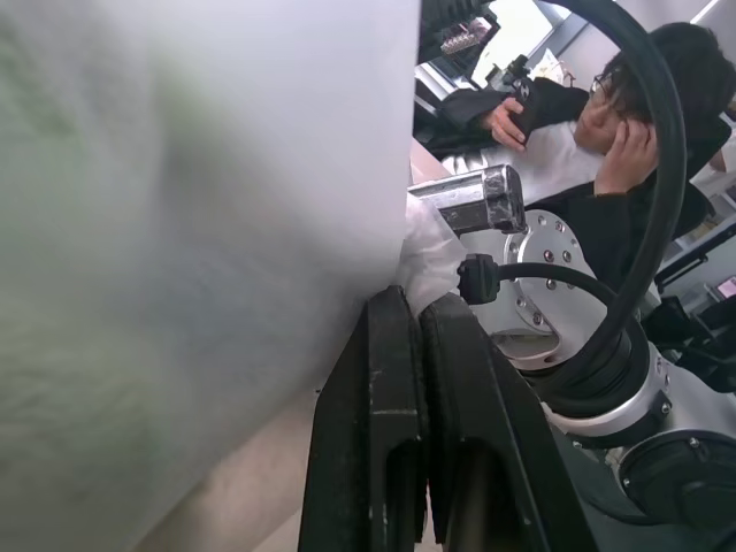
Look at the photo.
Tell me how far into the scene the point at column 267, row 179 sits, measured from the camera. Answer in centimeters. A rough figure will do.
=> 7 cm.
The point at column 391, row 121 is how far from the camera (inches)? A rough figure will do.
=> 3 in.
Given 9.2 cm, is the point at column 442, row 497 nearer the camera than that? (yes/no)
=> Yes.
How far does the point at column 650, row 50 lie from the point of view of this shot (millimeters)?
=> 100 mm.
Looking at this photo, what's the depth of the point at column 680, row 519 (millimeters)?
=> 221 mm.
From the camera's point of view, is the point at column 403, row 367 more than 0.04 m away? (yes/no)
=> Yes.
